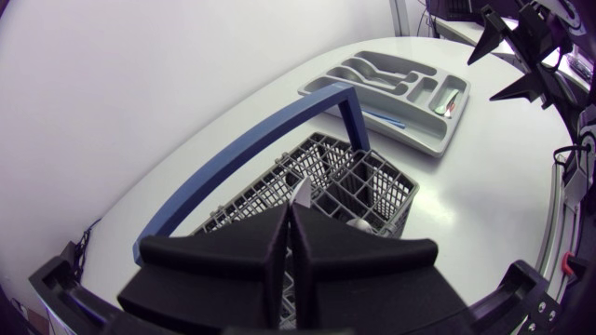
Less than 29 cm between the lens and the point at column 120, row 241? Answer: nope
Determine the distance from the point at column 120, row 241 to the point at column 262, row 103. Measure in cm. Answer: approximately 60.6 cm
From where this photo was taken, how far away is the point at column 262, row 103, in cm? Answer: approximately 64.0 cm
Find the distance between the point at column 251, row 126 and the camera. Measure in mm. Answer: approximately 567 mm
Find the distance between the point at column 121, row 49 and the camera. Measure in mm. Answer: approximately 417 mm
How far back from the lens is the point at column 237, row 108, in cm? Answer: approximately 68.4 cm
